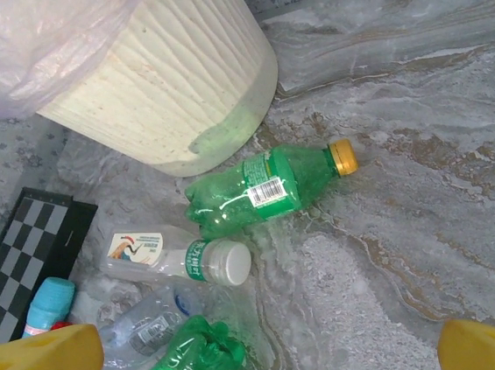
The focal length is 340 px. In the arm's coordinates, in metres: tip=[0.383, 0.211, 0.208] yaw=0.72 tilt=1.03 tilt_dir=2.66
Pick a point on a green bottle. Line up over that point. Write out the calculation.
Green bottle: at (277, 183)
Spot straight below the gripper: (411, 365)
Offset right in the picture ≈ -0.067 m
Offset up in the picture ≈ 0.139 m
Picture right, in the arm's axes = (cos(yaw), sin(yaw)) = (cos(0.72), sin(0.72)) = (0.752, 0.659)
Picture up, in the arm's axes = (-sin(yaw), cos(yaw)) = (-0.659, 0.752)
Move = offset right * picture right + offset up * picture up = -0.067 * (0.752, 0.659) + 0.139 * (-0.659, 0.752) = (-0.142, 0.060) m
New position = tip + move = (0.383, 0.211) + (-0.142, 0.060) = (0.241, 0.271) m
Length of the move = sqrt((-0.142)^2 + 0.060^2) = 0.154 m
Lined up already (within 0.02 m)? 0.154 >= 0.02, so no
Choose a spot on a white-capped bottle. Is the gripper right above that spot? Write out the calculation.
White-capped bottle: at (150, 254)
Spot straight below the gripper: (411, 365)
Offset right in the picture ≈ -0.205 m
Offset up in the picture ≈ 0.105 m
Picture right, in the arm's axes = (cos(yaw), sin(yaw)) = (cos(0.72), sin(0.72)) = (0.752, 0.659)
Picture up, in the arm's axes = (-sin(yaw), cos(yaw)) = (-0.659, 0.752)
Move = offset right * picture right + offset up * picture up = -0.205 * (0.752, 0.659) + 0.105 * (-0.659, 0.752) = (-0.223, -0.056) m
New position = tip + move = (0.383, 0.211) + (-0.223, -0.056) = (0.160, 0.155) m
Length of the move = sqrt((-0.223)^2 + (-0.056)^2) = 0.230 m
Lined up (within 0.02 m)? 0.230 >= 0.02, so no
